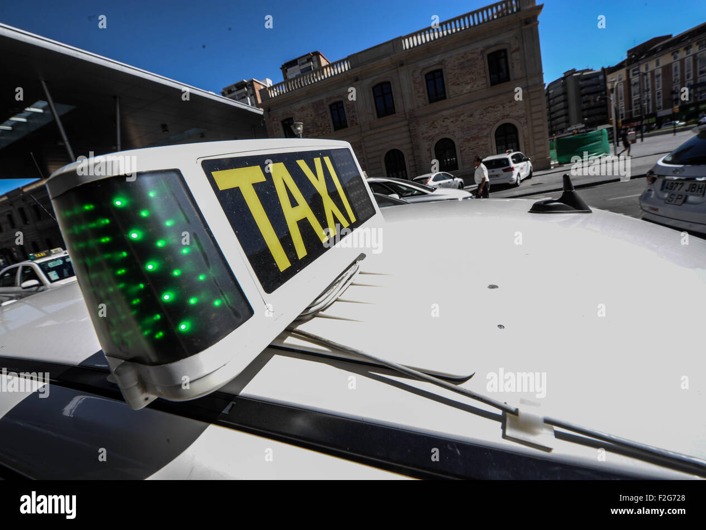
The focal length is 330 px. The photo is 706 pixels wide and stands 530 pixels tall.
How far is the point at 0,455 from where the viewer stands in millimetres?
1037

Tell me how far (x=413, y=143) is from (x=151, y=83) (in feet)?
54.0

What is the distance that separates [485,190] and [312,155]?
12.8 meters

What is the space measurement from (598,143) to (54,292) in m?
26.7

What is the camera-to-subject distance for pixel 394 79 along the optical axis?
21.3 meters

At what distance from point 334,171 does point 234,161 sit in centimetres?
65

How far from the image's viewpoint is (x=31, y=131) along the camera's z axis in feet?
37.6

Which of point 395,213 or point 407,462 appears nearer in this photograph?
point 407,462

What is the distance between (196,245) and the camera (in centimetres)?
83

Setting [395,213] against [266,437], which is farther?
[395,213]

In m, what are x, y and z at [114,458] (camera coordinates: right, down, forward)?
(-0.64, 0.52, 0.88)

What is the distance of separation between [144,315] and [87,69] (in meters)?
11.4

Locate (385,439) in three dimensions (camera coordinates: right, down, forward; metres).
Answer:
(0.08, 0.43, 0.80)

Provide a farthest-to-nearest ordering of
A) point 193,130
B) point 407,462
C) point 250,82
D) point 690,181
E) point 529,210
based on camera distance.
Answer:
point 250,82, point 193,130, point 690,181, point 529,210, point 407,462

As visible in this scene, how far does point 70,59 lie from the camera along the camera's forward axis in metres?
7.94

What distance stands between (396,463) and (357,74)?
24.8 m

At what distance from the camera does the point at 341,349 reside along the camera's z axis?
3.50ft

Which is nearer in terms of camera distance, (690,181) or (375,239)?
(375,239)

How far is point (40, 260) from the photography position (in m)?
7.47

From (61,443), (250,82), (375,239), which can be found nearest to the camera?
(61,443)

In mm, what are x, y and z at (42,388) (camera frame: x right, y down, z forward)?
(-1157, 459, 1213)

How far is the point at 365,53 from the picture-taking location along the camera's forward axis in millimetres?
21435
